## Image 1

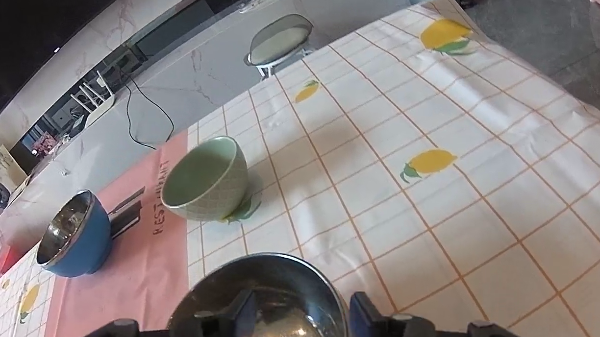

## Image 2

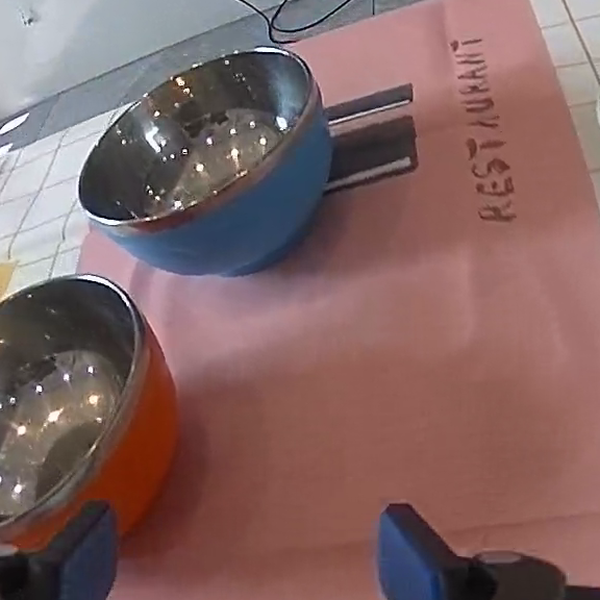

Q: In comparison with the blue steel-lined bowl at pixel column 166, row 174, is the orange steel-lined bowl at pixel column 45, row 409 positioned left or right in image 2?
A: left
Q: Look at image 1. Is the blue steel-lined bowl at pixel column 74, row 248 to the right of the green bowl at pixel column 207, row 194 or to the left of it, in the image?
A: left
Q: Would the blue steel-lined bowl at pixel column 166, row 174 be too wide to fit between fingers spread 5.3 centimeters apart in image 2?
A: Yep.
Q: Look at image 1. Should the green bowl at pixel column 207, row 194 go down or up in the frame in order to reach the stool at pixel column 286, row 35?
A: up
